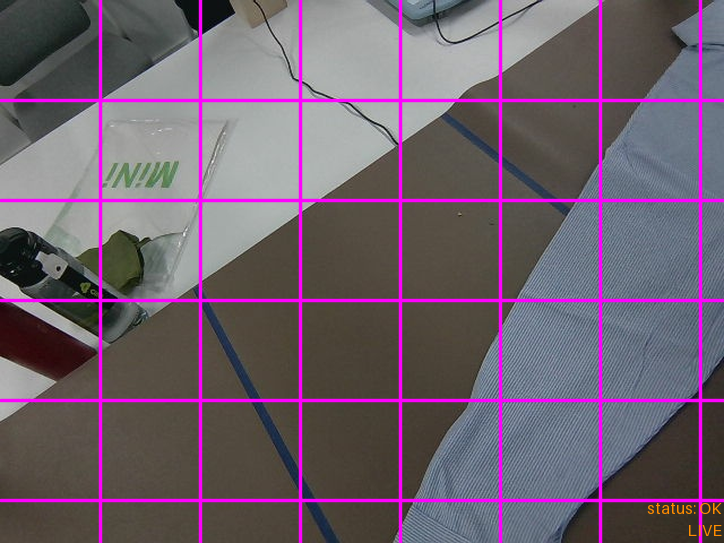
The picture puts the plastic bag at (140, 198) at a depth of 93.1 cm.
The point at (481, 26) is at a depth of 94.0 cm.
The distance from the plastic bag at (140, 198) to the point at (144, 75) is 36.0 cm.
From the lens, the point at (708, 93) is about 61.8 cm away.
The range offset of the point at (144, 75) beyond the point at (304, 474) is 60.7 cm.
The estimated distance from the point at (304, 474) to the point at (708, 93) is 62.9 cm.
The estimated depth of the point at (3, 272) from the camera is 60.8 cm.
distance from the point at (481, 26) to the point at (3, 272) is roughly 83.6 cm
